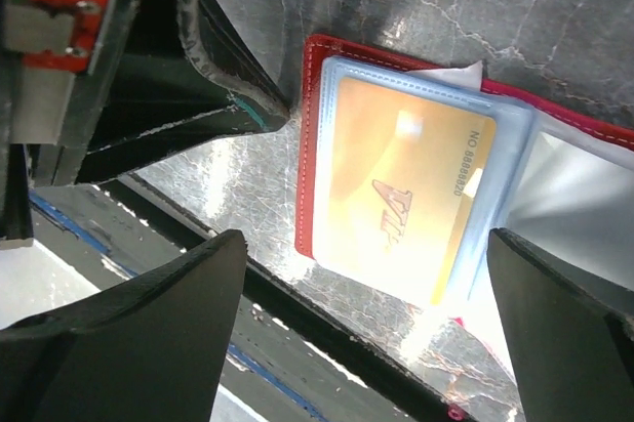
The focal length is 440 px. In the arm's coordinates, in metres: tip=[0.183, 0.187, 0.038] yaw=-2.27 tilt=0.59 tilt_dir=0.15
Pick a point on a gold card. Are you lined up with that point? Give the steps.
Gold card: at (412, 141)
Going straight down, the gripper lands at: (393, 207)
Offset right in the image: about 0.006 m
Offset up in the image: about 0.029 m
Image right, in the arm's axes = (cos(yaw), sin(yaw)) = (cos(-2.27), sin(-2.27)) = (-0.644, -0.765)
Image up, in the arm's axes = (-sin(yaw), cos(yaw)) = (0.765, -0.644)
Move = offset right * image right + offset up * image up = 0.006 * (-0.644, -0.765) + 0.029 * (0.765, -0.644) = (0.018, -0.023) m
Goal = tip + move = (0.183, 0.187) + (0.018, -0.023) = (0.201, 0.164) m
Length of the move = sqrt(0.018^2 + (-0.023)^2) = 0.029 m
Lined up (within 0.02 m)? 0.029 >= 0.02, so no
